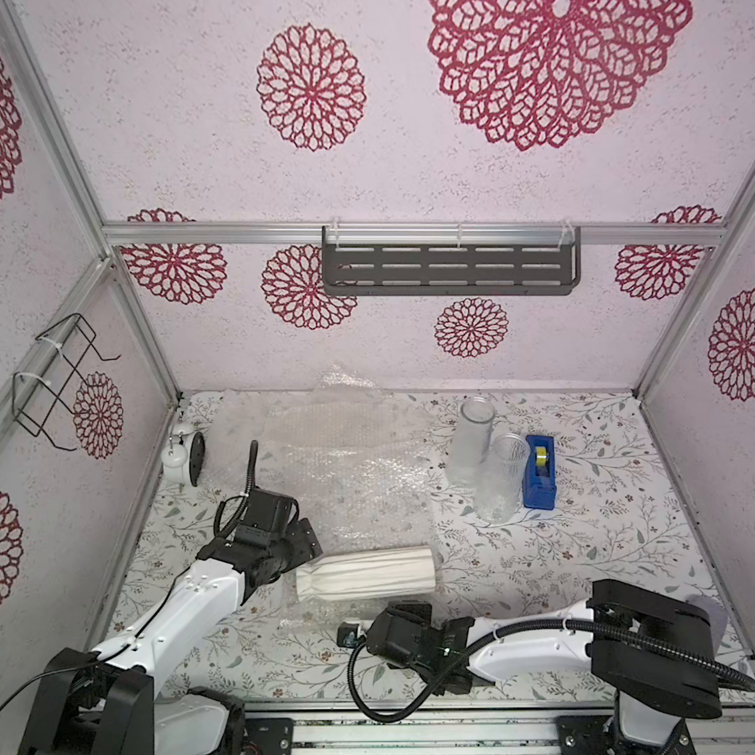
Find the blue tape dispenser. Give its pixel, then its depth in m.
(539, 488), 0.981 m
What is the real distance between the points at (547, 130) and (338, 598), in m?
0.878
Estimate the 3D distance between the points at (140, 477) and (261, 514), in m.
0.599
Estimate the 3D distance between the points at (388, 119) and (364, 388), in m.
0.581
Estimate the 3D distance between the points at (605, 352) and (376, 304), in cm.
57.0
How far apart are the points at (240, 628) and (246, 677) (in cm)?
8.2
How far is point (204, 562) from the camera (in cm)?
59.8
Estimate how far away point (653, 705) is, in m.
0.481
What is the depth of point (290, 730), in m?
0.761
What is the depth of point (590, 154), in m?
0.856
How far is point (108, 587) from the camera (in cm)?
97.0
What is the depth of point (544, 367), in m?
1.243
